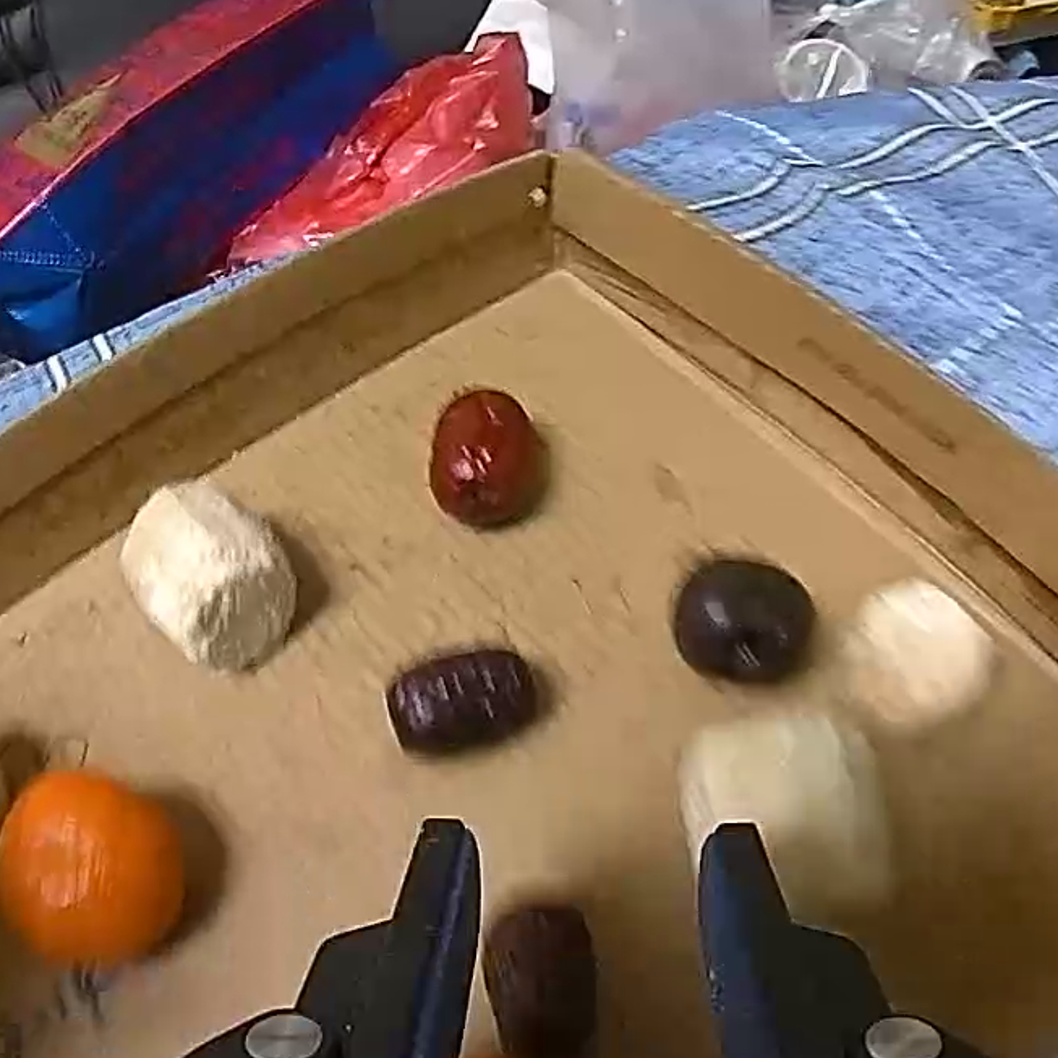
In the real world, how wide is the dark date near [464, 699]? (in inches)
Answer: approx. 0.7 in
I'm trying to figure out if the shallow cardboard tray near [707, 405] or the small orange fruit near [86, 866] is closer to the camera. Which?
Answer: the small orange fruit
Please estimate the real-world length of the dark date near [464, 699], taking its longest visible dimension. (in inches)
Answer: approx. 1.0 in
